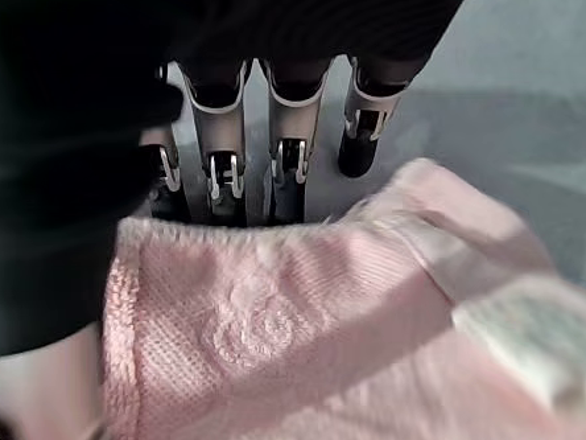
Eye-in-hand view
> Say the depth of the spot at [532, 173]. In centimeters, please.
22.9
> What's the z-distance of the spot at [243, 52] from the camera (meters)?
0.089
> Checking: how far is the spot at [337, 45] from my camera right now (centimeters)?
9.2
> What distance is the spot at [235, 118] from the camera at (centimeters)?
13.5
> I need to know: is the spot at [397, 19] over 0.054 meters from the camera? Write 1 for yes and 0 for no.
1
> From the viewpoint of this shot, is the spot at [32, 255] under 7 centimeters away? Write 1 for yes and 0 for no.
1
